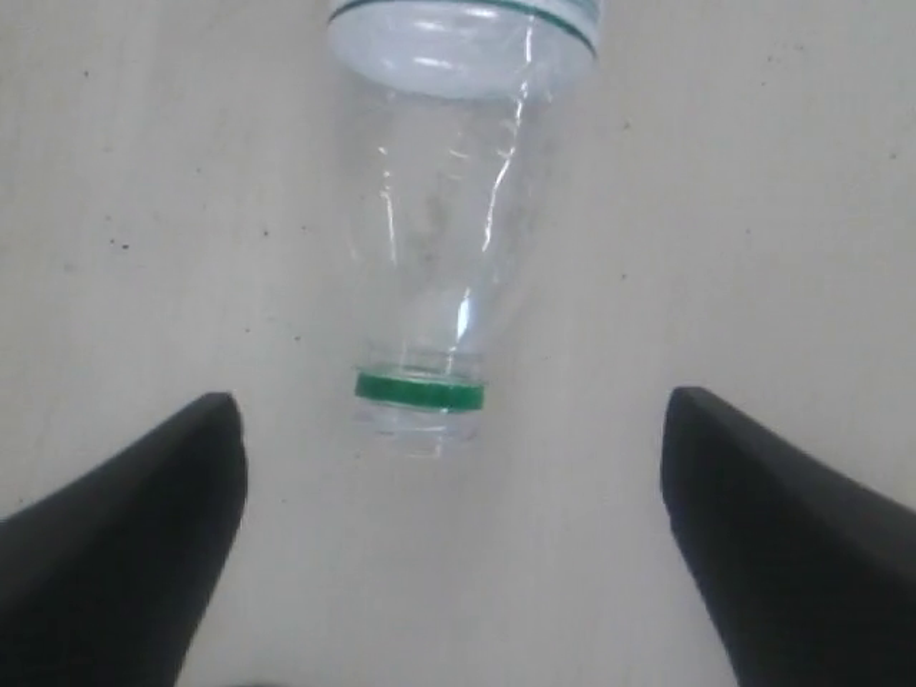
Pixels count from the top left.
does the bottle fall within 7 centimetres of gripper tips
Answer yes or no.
no
